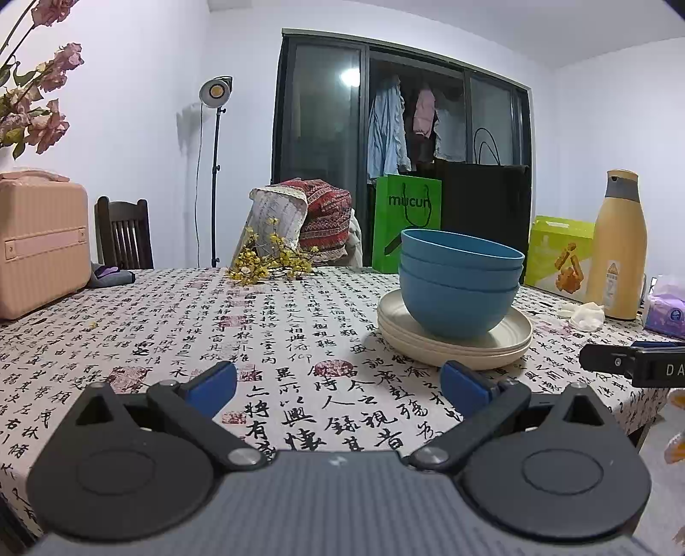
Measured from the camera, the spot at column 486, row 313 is 31.6 cm away.
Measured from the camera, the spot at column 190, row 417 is 7.2 cm away.
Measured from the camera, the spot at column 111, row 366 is 27.2 cm away.
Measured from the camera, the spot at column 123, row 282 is 63.5 cm away.
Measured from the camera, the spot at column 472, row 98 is 238.9 cm away.
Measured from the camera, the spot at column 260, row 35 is 182.4 cm away.
